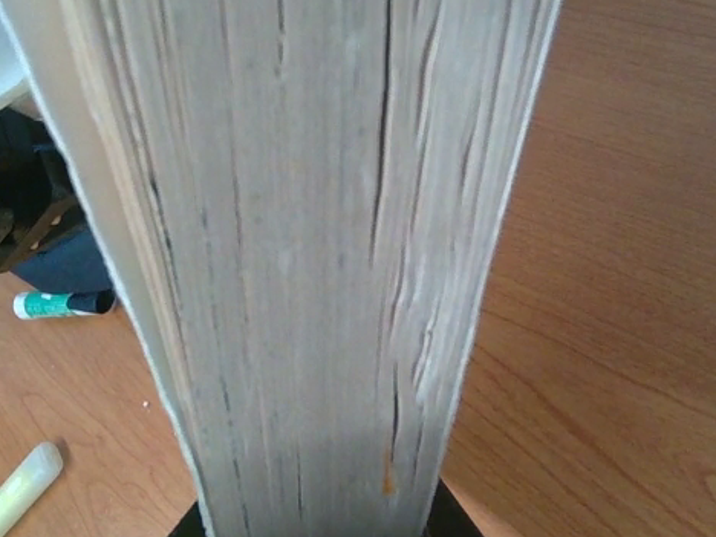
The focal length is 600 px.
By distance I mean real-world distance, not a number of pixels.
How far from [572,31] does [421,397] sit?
28.1cm

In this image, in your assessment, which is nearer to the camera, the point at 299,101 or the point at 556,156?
the point at 299,101

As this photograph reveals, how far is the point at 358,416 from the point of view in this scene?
0.060m

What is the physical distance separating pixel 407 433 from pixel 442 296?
0.016 meters

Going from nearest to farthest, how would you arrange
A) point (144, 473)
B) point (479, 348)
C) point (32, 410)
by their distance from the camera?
point (479, 348), point (144, 473), point (32, 410)

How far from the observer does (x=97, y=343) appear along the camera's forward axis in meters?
0.366

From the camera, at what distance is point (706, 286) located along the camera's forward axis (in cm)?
22.6

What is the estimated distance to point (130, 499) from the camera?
0.309 m

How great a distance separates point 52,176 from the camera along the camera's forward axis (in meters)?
0.203

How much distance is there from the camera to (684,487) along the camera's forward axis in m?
0.206

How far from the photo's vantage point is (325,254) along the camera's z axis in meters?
0.051

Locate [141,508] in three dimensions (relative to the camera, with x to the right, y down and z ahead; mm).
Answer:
(-114, 126, 304)

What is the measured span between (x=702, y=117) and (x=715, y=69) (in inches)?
0.87

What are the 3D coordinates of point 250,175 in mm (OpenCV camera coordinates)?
(-8, -7, 47)

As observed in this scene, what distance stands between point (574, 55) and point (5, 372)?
1.318ft

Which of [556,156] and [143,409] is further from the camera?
[143,409]

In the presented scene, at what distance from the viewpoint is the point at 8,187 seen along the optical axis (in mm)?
197

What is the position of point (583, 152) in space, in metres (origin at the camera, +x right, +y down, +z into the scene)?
(0.098, -0.050, 0.268)

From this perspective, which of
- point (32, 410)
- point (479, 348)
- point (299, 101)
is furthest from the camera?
point (32, 410)

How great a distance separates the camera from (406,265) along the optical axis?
5.4 centimetres

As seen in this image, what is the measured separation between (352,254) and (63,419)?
0.364 meters

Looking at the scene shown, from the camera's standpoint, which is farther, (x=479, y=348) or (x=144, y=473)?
(x=144, y=473)
